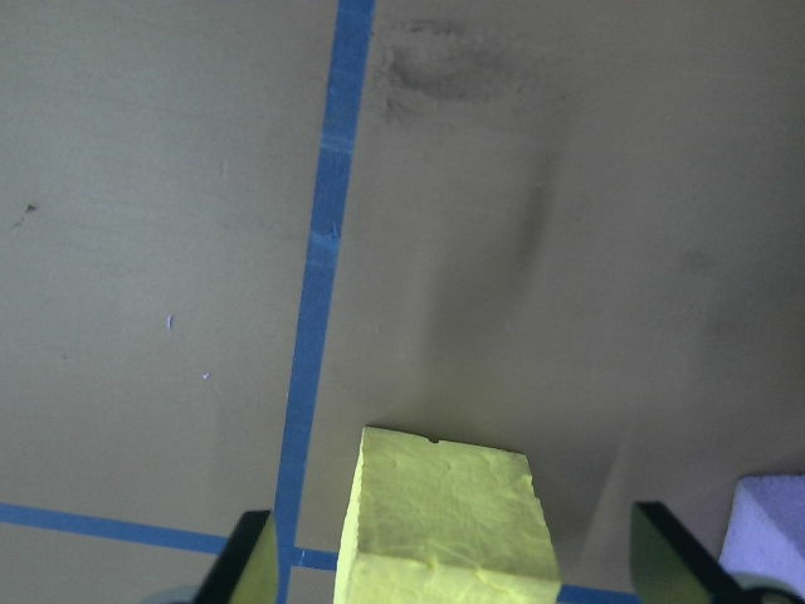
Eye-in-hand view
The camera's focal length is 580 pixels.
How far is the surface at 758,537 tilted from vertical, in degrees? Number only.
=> 0
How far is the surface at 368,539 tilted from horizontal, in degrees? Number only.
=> 88
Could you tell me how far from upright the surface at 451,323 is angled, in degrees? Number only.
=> 90
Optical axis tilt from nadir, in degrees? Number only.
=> 23
